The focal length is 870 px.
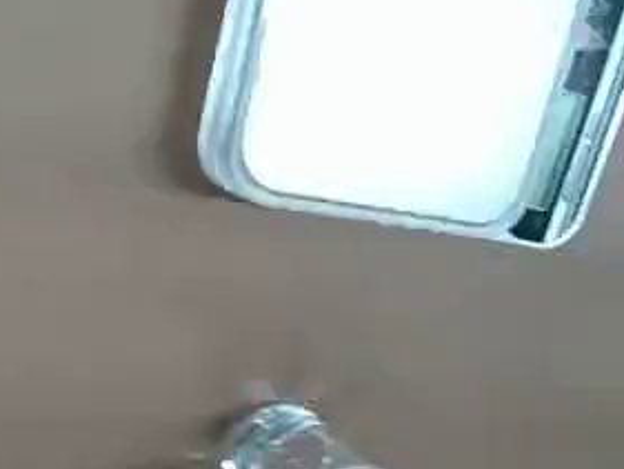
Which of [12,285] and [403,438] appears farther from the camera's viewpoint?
[403,438]

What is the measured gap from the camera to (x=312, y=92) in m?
0.340

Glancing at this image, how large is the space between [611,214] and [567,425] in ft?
0.401

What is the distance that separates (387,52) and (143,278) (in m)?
0.133

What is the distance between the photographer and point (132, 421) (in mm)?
374

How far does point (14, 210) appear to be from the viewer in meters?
0.328

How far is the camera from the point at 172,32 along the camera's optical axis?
343mm

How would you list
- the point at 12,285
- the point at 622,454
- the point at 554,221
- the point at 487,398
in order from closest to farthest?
the point at 12,285 < the point at 554,221 < the point at 487,398 < the point at 622,454

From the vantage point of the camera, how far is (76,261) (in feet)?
1.130

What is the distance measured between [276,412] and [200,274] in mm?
81

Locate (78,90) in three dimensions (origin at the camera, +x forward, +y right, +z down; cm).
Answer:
(33.0, -8.9, -5.5)

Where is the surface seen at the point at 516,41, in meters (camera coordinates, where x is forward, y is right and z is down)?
(0.375, 0.081, -0.076)

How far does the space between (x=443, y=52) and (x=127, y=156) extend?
131 mm

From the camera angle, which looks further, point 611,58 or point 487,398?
point 487,398

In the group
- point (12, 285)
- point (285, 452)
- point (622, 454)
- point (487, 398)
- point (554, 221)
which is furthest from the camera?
point (622, 454)

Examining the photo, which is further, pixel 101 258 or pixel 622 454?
pixel 622 454

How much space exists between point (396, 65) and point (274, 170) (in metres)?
0.063

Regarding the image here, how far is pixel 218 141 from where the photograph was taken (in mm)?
332

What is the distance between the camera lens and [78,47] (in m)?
0.327

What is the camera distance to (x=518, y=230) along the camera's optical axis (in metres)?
0.423

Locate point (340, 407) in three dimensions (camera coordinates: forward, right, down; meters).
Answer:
(0.426, 0.014, 0.086)

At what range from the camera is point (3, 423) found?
0.345m

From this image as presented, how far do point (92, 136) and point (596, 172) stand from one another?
0.783 ft
